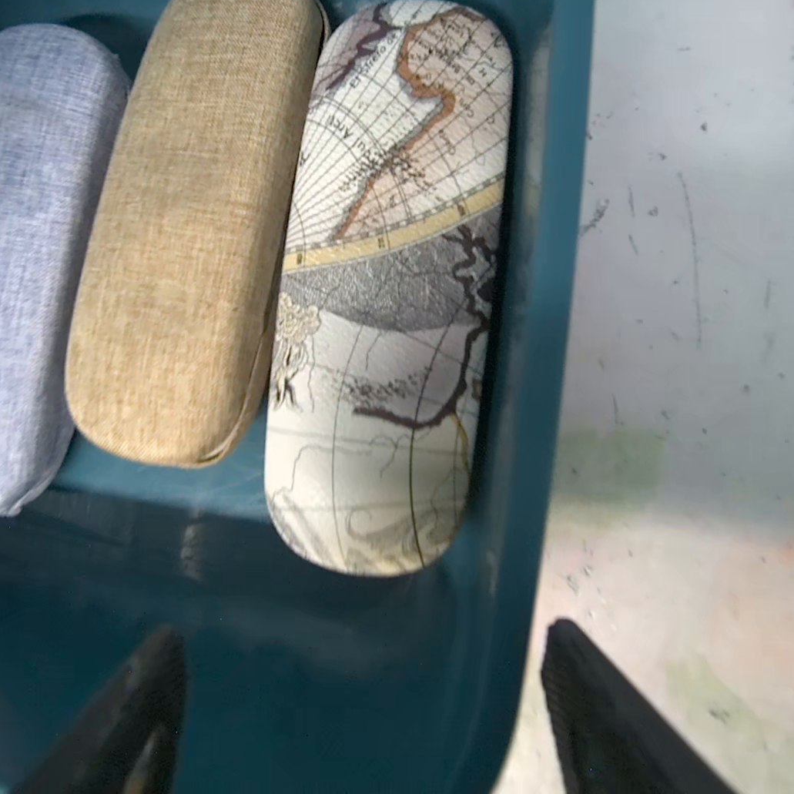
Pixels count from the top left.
### With a tolerance of 0.024 metres, is the gripper pointed at the map case @ (x=397, y=286)?
No.

### If I'm looking through this camera, how far away is the map case @ (x=397, y=286)? (Unit: m) Number only.
0.143

